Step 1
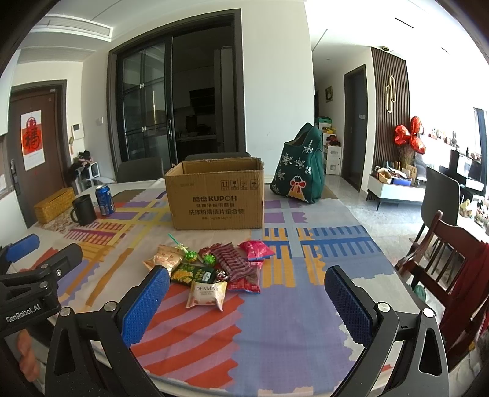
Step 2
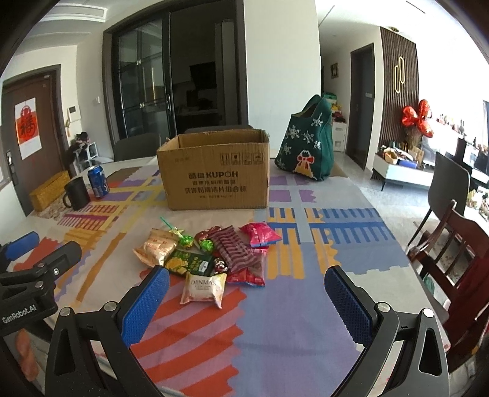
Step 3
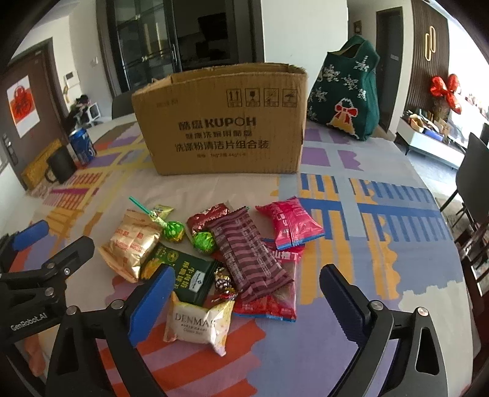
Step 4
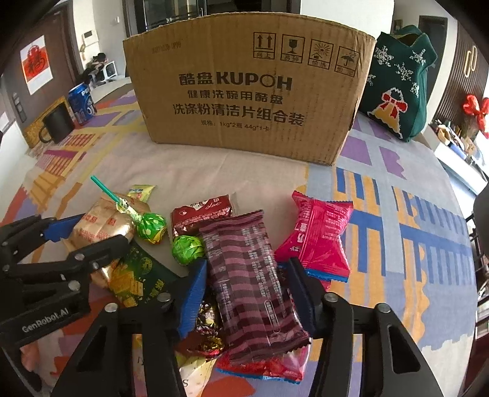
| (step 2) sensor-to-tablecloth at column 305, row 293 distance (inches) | 9.4 |
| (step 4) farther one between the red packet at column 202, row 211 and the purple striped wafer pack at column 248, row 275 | red packet |
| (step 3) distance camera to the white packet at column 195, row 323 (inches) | 4.9 |
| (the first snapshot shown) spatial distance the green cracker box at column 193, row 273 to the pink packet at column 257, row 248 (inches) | 5.1 |
